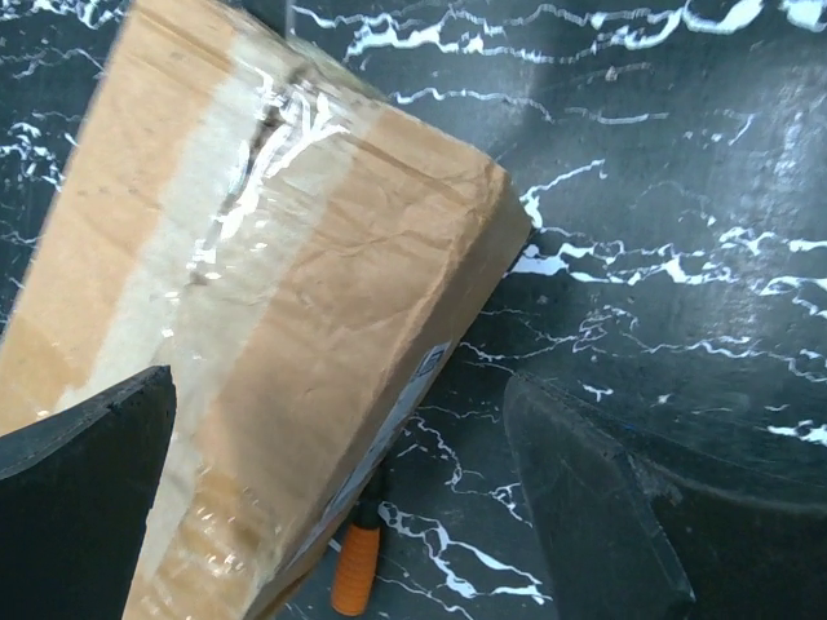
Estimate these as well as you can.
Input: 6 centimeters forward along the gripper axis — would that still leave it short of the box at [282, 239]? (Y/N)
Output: N
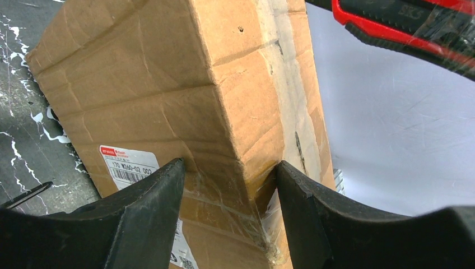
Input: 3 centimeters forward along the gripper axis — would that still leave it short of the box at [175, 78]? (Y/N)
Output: N
